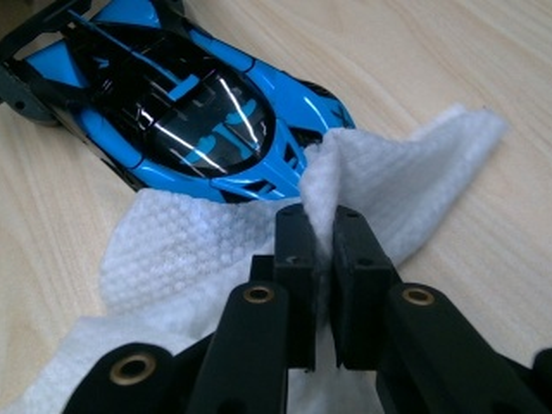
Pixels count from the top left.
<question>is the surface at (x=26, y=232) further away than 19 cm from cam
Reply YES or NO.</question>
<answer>NO</answer>
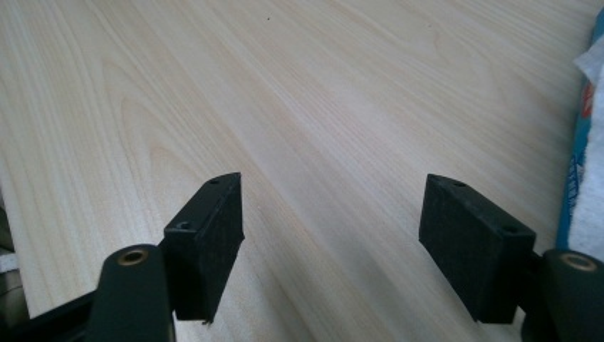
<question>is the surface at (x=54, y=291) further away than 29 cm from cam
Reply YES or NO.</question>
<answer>NO</answer>
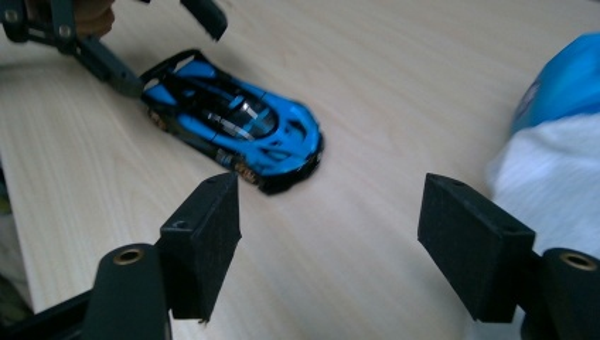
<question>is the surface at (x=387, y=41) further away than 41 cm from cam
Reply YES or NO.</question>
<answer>NO</answer>
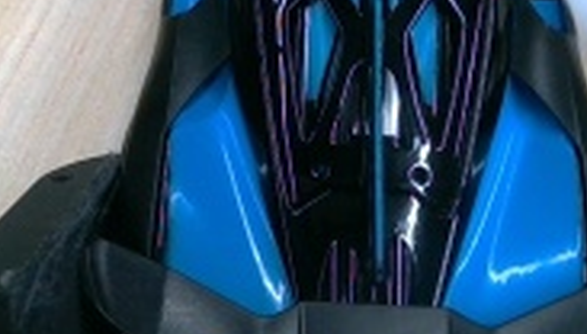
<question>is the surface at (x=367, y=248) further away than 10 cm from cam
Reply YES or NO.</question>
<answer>NO</answer>
